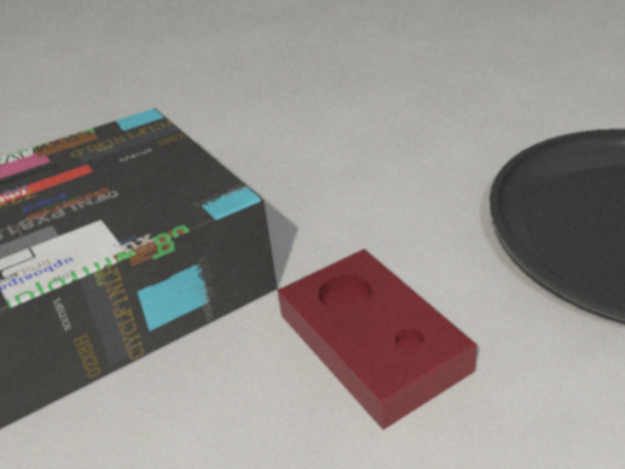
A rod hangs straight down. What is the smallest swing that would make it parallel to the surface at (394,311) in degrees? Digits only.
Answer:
90
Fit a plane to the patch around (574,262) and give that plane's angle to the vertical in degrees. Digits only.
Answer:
90
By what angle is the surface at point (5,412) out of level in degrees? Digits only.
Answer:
90
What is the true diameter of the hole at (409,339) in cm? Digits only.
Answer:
1.1
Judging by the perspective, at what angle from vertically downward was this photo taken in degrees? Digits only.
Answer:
53
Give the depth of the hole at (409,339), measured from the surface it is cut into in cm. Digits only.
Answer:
0.5
